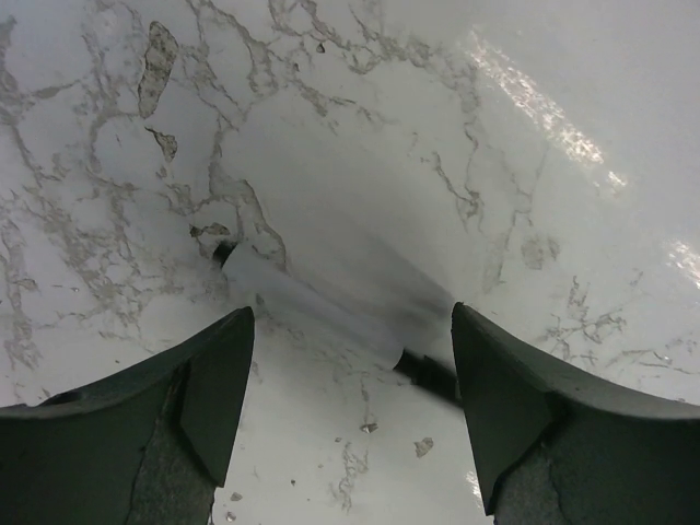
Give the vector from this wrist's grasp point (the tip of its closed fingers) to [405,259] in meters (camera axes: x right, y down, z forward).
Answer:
(0.018, -0.020, -0.002)

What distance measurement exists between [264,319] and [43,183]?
84mm

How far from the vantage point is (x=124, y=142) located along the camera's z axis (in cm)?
13.3

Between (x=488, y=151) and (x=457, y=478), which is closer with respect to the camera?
(x=488, y=151)

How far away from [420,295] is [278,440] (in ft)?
0.281

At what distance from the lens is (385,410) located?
6.74 inches

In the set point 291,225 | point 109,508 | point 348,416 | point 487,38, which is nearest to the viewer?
point 109,508

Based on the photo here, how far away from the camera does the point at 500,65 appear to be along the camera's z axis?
0.125 metres

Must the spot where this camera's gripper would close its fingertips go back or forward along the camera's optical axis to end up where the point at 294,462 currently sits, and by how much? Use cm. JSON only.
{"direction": "forward", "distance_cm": 3.1}

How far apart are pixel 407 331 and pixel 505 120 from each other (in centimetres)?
7.9

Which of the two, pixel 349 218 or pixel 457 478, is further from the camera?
pixel 457 478

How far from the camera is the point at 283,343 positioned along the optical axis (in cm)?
16.0

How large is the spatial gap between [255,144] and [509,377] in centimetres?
9.8

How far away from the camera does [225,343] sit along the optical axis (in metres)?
0.118

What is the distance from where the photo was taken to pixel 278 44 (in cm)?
12.3

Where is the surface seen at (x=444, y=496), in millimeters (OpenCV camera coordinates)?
(39, 103, 188)

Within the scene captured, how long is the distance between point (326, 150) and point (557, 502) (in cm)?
10.7

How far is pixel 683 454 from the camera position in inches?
1.90

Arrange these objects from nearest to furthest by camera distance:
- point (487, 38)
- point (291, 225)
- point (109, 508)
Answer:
point (109, 508) < point (487, 38) < point (291, 225)

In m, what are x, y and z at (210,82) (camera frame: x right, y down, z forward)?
(-0.043, -0.054, 0.127)

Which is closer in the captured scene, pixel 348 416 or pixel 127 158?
pixel 127 158

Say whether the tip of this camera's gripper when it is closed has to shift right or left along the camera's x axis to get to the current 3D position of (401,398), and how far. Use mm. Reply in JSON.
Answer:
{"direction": "right", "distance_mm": 20}

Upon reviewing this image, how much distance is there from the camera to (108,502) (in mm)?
66

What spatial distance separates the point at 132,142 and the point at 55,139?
0.024 metres

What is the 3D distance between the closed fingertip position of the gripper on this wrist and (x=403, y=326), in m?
0.021

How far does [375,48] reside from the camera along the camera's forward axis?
0.406 ft

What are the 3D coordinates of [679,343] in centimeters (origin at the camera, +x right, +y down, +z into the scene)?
(12.2, 3.0, 16.1)
